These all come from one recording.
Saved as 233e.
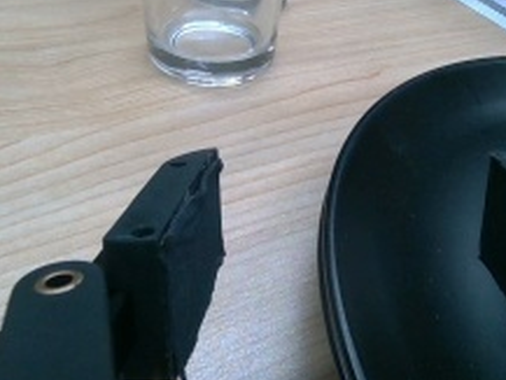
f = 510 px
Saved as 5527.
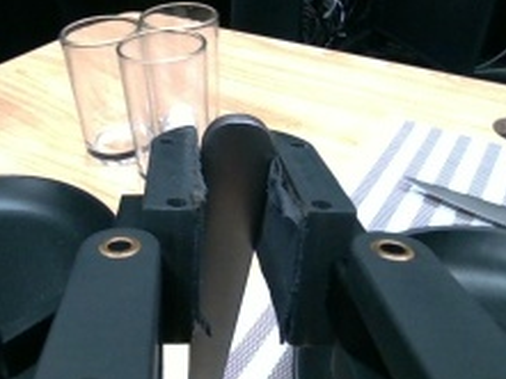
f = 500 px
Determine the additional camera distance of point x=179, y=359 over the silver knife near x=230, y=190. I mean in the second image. 158 millimeters
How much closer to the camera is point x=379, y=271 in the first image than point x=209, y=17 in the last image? 267 millimeters
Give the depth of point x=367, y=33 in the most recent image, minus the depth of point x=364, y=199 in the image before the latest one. 1924 millimeters
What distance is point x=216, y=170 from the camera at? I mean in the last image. 104 millimeters
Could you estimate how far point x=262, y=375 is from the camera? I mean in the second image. 261 millimeters
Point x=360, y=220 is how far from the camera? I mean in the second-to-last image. 127 millimeters
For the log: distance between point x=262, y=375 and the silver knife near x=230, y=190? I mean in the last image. 180 millimeters
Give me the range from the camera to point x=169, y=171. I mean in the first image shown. 89 millimeters
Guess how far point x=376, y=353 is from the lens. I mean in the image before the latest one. 102 millimeters
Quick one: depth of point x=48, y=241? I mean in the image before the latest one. 155 millimeters
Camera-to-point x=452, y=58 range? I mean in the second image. 1713 millimeters
